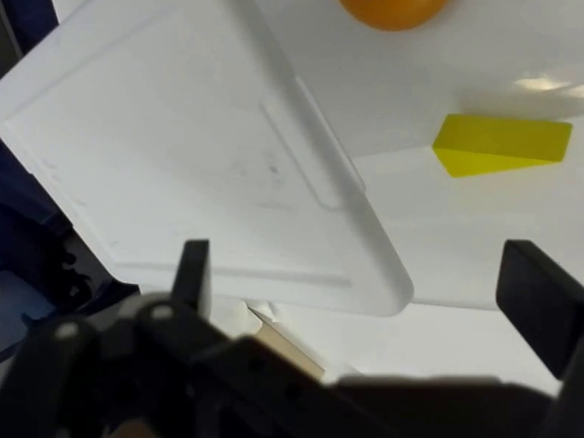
Is the yellow block at (500, 143)'s width under 7.8 centimetres?
Answer:
Yes.
What's the distance from my viewpoint to the yellow block at (500, 143)? I need it in cm.
Answer:
30 centimetres.
